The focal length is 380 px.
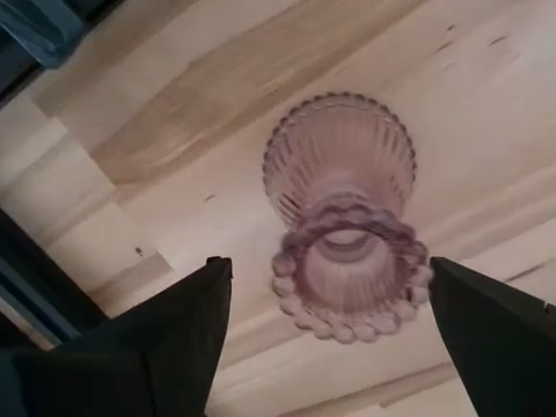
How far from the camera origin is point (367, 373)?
0.22 meters

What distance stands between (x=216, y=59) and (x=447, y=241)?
0.14m

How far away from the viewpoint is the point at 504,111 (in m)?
0.15

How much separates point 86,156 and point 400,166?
0.15 metres

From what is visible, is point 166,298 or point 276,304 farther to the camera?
point 276,304

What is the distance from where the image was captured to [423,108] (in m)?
0.16

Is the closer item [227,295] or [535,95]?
[227,295]

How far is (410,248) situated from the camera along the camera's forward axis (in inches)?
4.24

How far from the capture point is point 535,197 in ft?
0.55

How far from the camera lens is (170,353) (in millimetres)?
67

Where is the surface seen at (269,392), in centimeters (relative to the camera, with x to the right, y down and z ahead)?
(-0.5, 11.4, 23.1)

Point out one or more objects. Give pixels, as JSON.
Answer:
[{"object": "pink holder", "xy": [345, 214]}]

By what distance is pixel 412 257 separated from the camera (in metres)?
0.11

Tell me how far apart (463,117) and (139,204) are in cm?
15.8

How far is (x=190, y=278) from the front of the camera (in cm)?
9.1

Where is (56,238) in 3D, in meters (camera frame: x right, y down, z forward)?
(-0.119, 0.016, 0.206)

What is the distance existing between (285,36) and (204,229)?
99mm
